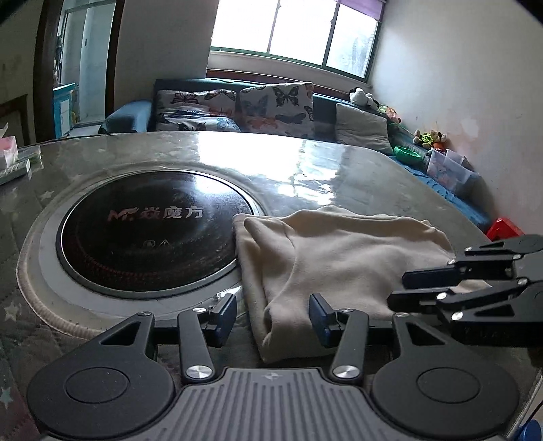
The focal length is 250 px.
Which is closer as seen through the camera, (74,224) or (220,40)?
(74,224)

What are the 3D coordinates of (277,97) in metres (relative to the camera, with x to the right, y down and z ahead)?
(0.044, -1.087, 1.732)

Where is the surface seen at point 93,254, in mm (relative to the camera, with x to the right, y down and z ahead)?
(-162, 15, 187)

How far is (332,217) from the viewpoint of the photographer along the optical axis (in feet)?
0.833

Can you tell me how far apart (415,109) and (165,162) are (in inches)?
105.64

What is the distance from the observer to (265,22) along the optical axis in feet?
6.436

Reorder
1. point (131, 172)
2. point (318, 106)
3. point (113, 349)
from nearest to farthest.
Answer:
1. point (113, 349)
2. point (131, 172)
3. point (318, 106)

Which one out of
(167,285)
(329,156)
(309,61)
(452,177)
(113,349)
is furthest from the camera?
(309,61)

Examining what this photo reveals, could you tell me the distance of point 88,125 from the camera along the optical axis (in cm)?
265.1

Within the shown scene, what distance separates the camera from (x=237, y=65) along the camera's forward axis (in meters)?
2.116

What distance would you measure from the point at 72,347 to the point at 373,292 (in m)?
0.227

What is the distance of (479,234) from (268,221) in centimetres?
45.3

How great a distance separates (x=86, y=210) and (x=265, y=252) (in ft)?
0.708

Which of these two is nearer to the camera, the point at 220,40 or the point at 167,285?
the point at 167,285

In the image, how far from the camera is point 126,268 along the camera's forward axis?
0.607ft

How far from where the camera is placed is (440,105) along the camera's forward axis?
174.8 cm

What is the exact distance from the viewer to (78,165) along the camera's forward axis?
0.312 meters

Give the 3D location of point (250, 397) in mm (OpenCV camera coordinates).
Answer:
(-6, 43, 58)

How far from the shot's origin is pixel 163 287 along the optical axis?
0.179 meters

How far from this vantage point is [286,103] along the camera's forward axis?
176.8 cm

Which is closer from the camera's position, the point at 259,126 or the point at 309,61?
the point at 259,126

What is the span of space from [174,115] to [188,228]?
157.9cm

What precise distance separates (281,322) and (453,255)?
0.844 ft
